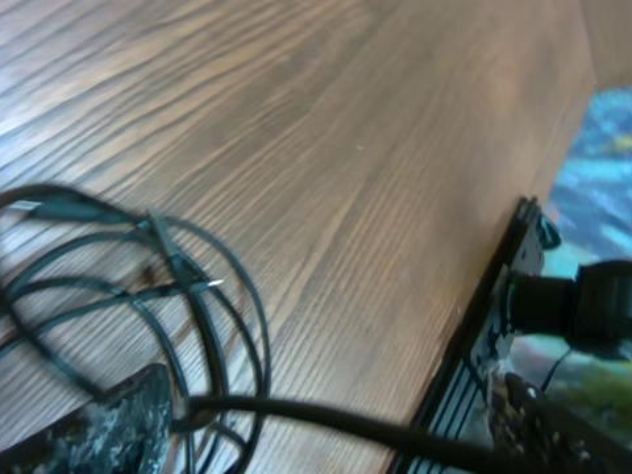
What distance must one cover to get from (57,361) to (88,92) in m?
0.127

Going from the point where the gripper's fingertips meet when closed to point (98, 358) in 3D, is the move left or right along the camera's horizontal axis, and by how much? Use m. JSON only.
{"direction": "left", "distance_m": 0.111}

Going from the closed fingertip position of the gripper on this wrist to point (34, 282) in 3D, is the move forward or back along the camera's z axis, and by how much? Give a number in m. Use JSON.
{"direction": "forward", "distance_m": 0.101}

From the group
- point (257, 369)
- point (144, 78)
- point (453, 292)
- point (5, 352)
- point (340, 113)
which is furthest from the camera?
point (453, 292)

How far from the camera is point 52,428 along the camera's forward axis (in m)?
0.066

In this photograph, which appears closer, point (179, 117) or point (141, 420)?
point (141, 420)

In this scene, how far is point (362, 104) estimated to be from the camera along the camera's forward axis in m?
0.338

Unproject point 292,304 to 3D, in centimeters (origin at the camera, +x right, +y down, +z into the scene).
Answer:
(-1.5, 4.7, 29.6)

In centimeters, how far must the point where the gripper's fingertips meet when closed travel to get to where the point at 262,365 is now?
19.5

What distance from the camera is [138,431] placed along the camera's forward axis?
82mm

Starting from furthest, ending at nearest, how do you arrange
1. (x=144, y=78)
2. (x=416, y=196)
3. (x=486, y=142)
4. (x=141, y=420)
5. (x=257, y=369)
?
(x=486, y=142)
(x=416, y=196)
(x=257, y=369)
(x=144, y=78)
(x=141, y=420)

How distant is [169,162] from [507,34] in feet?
1.529

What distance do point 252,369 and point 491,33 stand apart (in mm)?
451

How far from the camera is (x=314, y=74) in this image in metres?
0.304

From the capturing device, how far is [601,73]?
76.7cm

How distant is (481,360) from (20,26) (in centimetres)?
43.2

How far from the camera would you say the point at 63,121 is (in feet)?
0.666

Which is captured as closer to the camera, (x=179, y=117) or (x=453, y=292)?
(x=179, y=117)

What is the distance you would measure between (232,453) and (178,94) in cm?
21.6

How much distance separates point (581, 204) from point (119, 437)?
1152mm

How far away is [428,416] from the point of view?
1.292 feet

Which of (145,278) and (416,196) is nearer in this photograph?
(145,278)

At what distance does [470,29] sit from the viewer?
17.67 inches

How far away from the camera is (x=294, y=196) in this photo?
0.294 metres

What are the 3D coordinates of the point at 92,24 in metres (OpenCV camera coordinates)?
(-0.107, -0.103, 0.210)

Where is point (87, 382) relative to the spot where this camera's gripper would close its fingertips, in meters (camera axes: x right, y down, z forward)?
(-0.114, 0.037, 0.116)

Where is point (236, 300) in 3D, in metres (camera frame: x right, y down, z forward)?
(-0.049, 0.039, 0.266)
